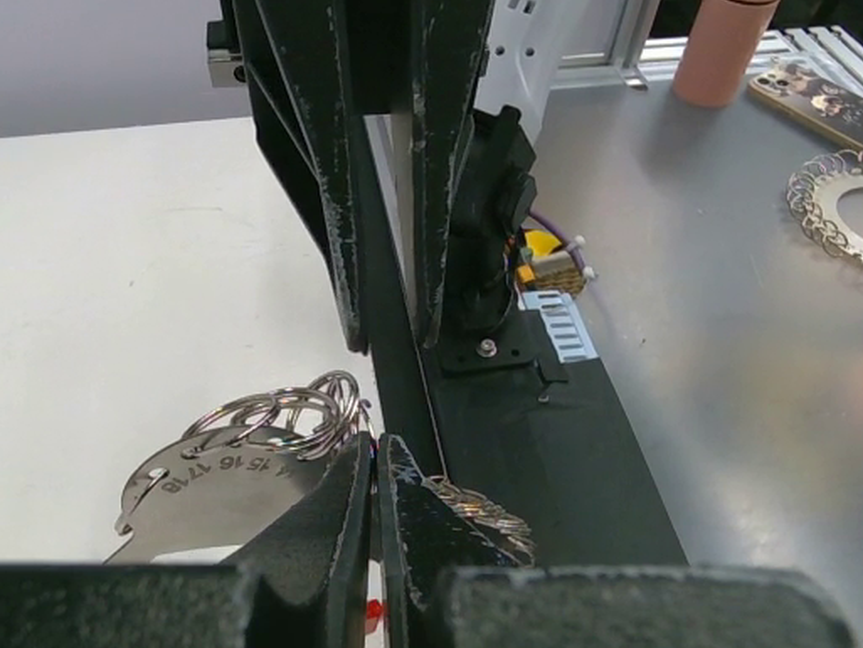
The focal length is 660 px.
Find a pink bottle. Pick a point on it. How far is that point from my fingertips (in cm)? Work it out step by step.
Where the fingertips would meet: at (373, 450), depth ≈ 14.9 cm
Pink bottle: at (741, 0), depth ≈ 59.2 cm
Forward = object depth - fingertip depth = 59.2 - 14.9 = 44.3 cm
Right of the fingertips ≈ 32.9 cm
Down from the fingertips ≈ -35.6 cm
Straight-line distance = sqrt(forward^2 + right^2 + down^2) = sqrt(44.3^2 + 32.9^2 + (-35.6)^2) = 65.7 cm
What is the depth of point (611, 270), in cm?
53.8
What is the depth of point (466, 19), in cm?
13.6
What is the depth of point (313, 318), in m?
0.51
